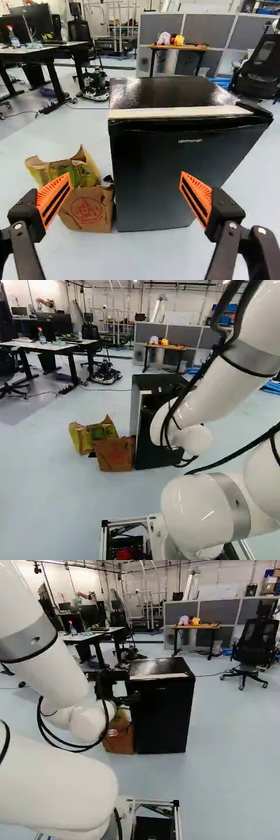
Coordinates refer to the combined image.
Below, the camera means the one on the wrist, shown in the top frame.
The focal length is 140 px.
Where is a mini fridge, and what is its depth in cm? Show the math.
Pixel: (164, 169)
Edge pixels: (111, 156), (249, 149)
Apparent size = sqrt((249 - 111)^2 + (156 - 149)^2) = 138 px
Actual size ≈ 43.8 cm
Distance = focal length * actual size / apparent size = 140 * 43.8 / 138 = 44.4 cm
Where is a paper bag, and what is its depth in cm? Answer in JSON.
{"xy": [87, 213], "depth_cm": 79.6}
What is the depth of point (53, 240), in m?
0.83
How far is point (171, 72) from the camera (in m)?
2.93
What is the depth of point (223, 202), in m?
0.12
